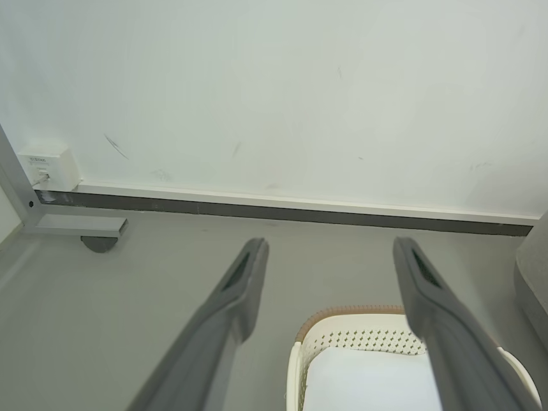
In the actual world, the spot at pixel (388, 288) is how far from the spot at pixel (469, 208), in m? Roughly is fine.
around 0.34 meters
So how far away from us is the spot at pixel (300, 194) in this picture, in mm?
around 790 millimeters
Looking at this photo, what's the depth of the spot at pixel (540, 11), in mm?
around 498 millimeters
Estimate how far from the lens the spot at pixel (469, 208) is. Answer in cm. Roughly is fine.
around 77 centimeters
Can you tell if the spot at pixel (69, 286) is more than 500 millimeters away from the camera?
yes
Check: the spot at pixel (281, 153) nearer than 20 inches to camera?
no
